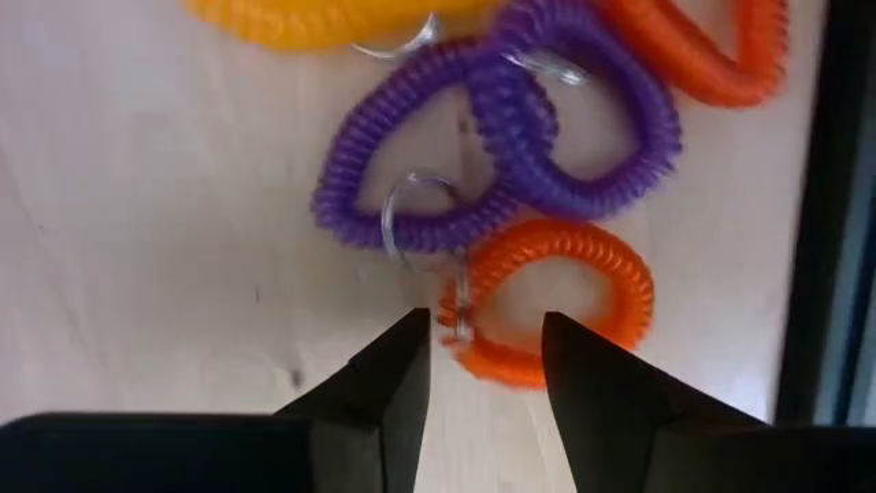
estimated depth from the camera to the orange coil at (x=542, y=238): 4 inches
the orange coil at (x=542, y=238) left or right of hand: right
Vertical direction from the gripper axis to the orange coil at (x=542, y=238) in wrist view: up
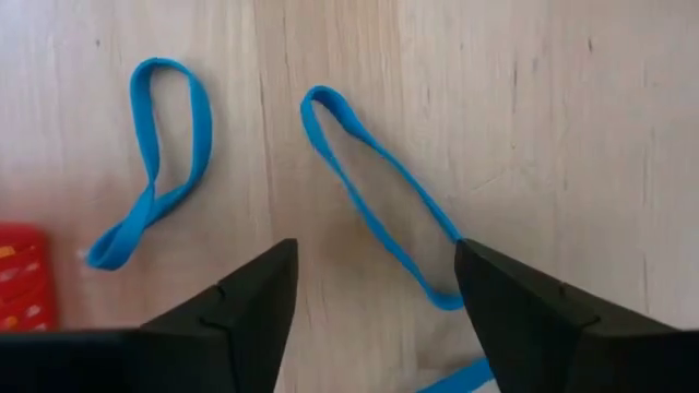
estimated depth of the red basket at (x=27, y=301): 4 inches
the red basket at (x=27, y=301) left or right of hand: left
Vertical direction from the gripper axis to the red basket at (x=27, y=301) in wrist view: down
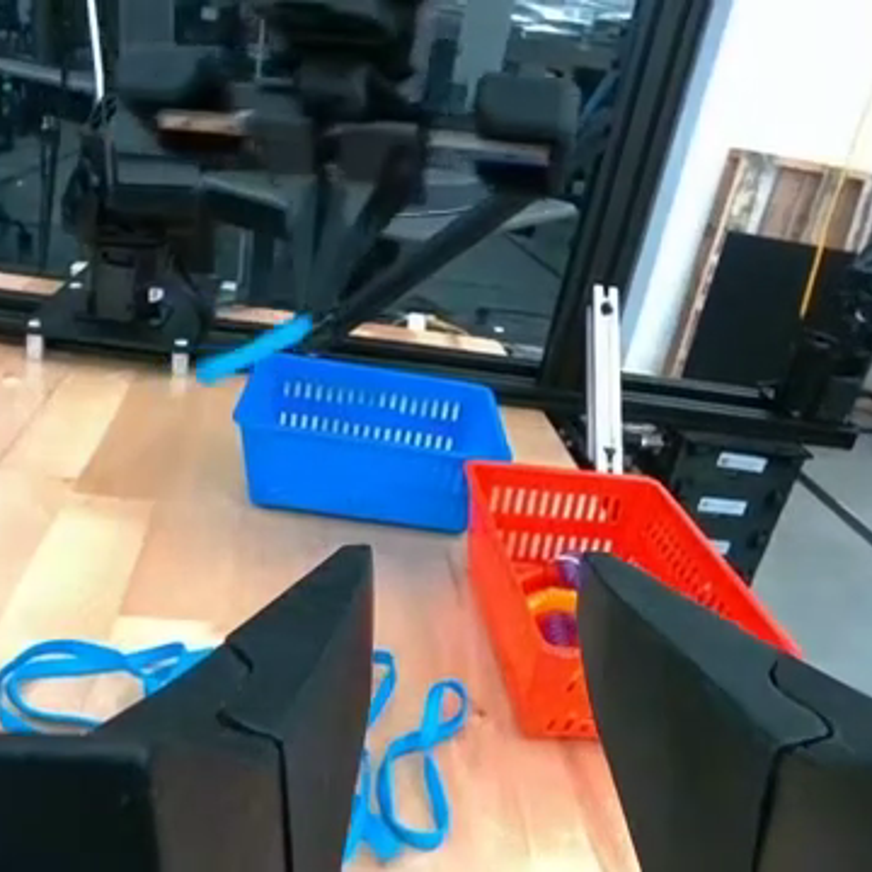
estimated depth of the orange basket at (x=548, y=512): 17 inches
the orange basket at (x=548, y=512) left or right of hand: right
